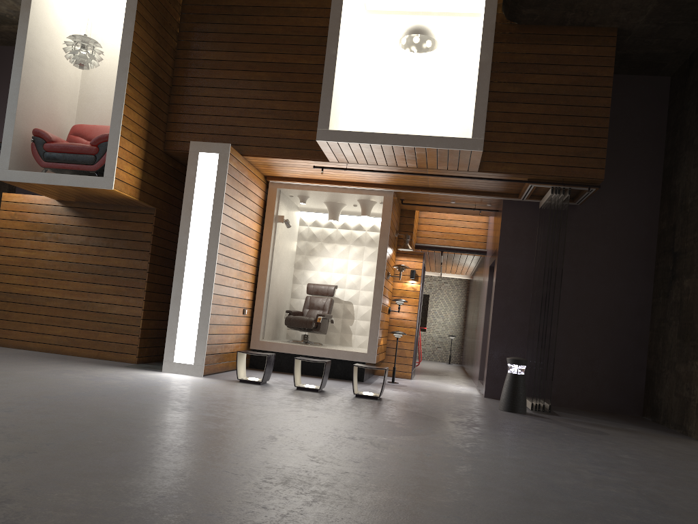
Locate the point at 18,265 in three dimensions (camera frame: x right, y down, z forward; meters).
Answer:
(-4.86, -0.39, 8.87)

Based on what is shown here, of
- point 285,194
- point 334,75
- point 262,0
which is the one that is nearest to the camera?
point 334,75

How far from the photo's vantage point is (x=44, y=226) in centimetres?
885

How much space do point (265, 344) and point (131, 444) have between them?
5.74 m

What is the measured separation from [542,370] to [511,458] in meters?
3.50

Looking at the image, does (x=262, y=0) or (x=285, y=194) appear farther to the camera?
(x=285, y=194)

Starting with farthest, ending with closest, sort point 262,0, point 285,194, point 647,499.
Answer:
1. point 285,194
2. point 262,0
3. point 647,499

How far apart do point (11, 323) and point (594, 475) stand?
8092 millimetres

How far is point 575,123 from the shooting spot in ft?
25.7

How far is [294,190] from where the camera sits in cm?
969

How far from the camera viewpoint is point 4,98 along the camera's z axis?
10550mm

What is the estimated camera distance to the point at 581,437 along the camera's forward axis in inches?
244

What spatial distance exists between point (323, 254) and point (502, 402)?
4755 mm

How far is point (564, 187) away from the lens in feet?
26.3

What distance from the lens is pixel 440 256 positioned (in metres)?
13.0

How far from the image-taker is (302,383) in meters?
8.32

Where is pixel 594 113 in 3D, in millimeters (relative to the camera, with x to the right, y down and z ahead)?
(3173, -2304, 7796)

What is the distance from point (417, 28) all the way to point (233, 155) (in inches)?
114

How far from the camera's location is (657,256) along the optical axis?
8831mm

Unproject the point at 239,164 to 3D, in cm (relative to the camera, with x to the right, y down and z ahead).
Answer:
(-152, -177, 840)

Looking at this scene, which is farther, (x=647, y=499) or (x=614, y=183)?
(x=614, y=183)

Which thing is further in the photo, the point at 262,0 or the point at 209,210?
the point at 262,0

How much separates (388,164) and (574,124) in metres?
2.44
